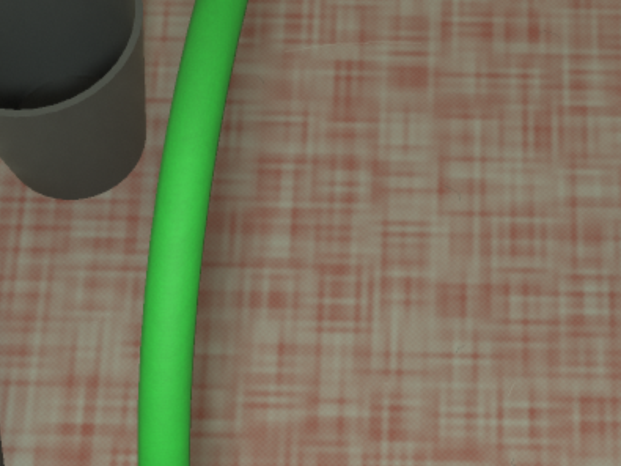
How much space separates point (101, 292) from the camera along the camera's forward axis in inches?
29.97

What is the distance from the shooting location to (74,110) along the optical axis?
2.261 feet

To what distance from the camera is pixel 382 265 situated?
75.9cm

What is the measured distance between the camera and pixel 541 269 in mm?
753

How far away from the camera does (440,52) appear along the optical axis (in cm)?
80.1

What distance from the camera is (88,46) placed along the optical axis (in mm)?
782
